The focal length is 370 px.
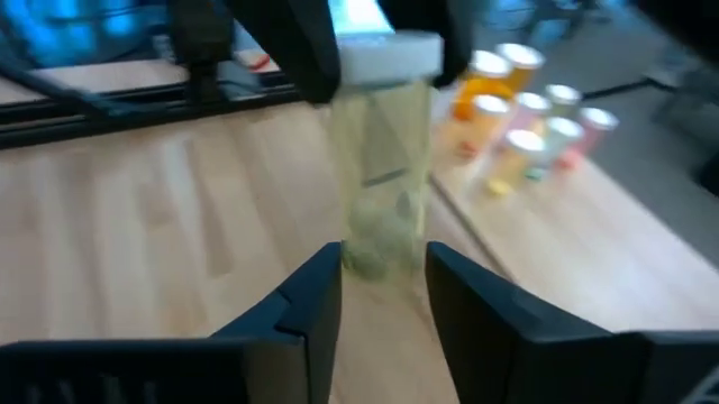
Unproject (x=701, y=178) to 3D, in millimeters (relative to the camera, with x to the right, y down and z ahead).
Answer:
(1977, -113, 2082)

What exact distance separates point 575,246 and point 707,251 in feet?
6.748

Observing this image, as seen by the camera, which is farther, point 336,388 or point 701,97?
point 701,97

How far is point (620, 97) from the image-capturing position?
2645 millimetres

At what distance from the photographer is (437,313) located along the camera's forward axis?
95 mm

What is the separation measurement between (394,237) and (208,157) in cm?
47.7

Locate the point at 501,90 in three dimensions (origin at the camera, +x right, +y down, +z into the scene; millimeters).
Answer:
(158, -119, 400)

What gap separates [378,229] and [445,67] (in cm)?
4.3

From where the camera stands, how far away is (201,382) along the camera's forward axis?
0.116 ft

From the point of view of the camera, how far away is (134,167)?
18.98 inches

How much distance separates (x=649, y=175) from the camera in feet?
6.769

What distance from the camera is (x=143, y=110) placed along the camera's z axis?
0.524 m

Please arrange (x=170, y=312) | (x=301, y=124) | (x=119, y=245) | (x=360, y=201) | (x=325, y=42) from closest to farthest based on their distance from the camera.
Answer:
1. (x=325, y=42)
2. (x=360, y=201)
3. (x=170, y=312)
4. (x=119, y=245)
5. (x=301, y=124)

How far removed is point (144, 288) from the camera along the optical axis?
0.379m

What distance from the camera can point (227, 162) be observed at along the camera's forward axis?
1.694 ft

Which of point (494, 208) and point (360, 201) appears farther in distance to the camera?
point (494, 208)

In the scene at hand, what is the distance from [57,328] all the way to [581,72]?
3398 mm
